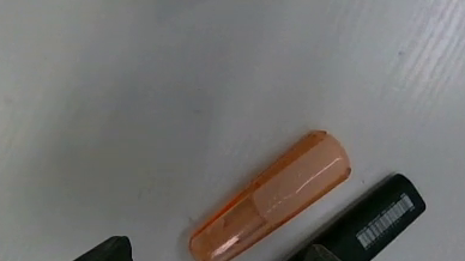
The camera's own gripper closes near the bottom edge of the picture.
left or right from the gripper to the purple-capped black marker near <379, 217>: right
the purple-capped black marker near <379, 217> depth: 225mm
